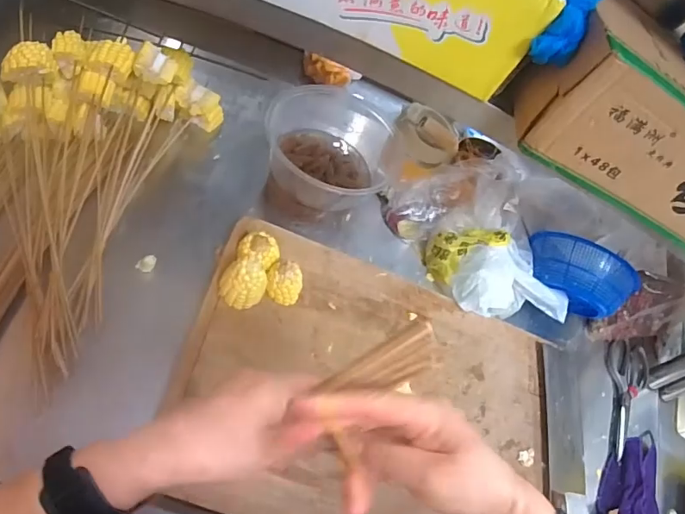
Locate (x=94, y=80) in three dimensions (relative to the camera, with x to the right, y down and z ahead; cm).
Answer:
(-28.5, -20.9, 54.2)

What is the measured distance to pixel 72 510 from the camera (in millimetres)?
240

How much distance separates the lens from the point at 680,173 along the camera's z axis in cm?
40.9

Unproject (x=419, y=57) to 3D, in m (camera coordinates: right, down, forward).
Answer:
(0.065, -0.177, 0.443)

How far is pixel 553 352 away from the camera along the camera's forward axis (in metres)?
0.722

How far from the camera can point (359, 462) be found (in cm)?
29.5

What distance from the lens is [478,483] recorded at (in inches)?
10.93

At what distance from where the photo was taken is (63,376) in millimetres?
464

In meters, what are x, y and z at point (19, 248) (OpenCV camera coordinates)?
(-0.341, -0.018, 0.487)

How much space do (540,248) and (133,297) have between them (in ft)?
1.844

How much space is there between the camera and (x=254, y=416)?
0.966ft

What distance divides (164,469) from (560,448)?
1.782ft

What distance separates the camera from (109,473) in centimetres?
25.4

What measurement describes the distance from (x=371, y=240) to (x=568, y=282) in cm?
28.3

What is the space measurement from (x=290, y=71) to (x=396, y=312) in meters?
0.459

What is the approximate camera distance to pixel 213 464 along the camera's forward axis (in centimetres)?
27.9
